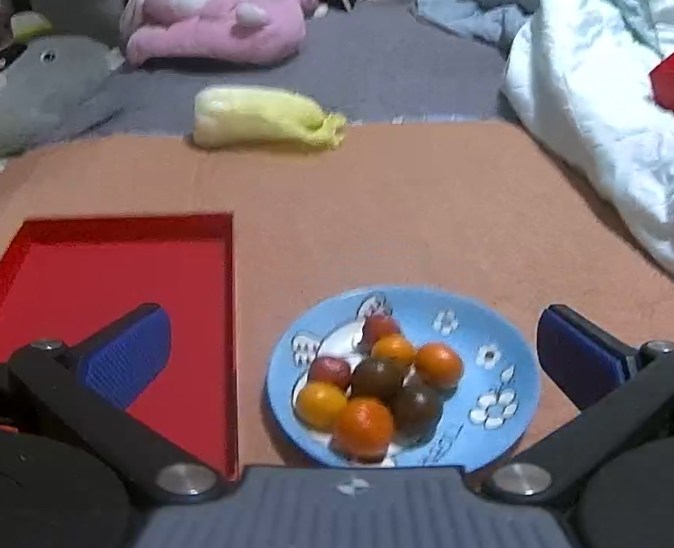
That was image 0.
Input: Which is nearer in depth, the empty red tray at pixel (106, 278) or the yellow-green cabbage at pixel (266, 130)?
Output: the empty red tray
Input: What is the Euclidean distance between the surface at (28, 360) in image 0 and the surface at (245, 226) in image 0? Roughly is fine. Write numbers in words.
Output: twenty-one inches
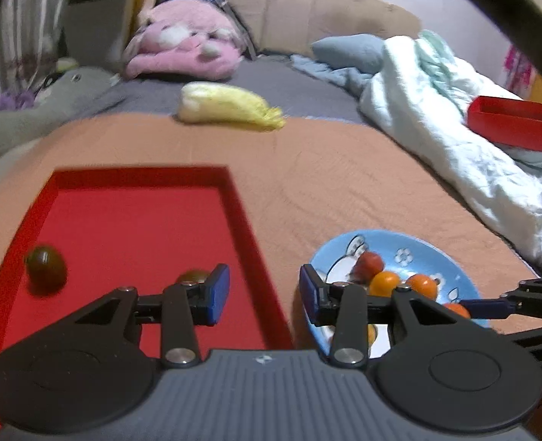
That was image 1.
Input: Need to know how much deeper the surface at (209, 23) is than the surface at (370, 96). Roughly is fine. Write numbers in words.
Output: eleven inches
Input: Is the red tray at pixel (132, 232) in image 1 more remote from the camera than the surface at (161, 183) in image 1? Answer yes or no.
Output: no
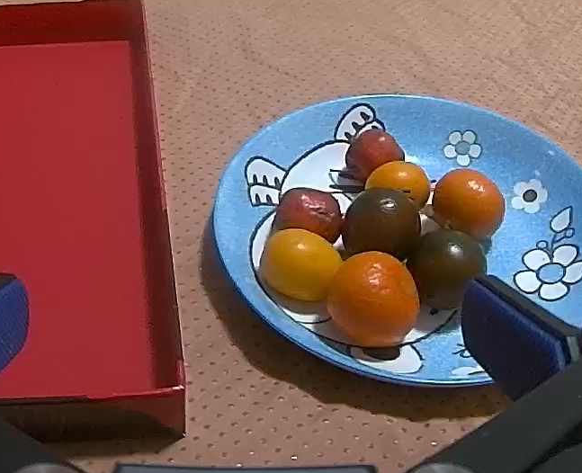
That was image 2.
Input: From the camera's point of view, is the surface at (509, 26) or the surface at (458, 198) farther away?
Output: the surface at (509, 26)
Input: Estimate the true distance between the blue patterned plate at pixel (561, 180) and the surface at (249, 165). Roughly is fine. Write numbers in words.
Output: seven inches
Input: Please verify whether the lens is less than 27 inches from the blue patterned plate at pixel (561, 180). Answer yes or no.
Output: yes
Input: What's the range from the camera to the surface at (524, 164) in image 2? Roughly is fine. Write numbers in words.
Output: fifteen inches
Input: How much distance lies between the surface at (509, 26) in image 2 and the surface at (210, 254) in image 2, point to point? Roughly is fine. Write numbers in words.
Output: fourteen inches
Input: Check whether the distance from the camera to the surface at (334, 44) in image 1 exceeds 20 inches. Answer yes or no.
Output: yes
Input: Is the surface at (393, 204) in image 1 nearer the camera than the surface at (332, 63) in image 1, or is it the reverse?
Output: the surface at (393, 204) in image 1
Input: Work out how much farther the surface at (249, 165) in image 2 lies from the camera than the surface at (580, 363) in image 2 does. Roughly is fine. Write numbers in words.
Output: ten inches
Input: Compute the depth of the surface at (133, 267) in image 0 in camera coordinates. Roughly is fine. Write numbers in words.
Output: twenty-two inches
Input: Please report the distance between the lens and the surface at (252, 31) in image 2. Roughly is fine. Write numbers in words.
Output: nineteen inches
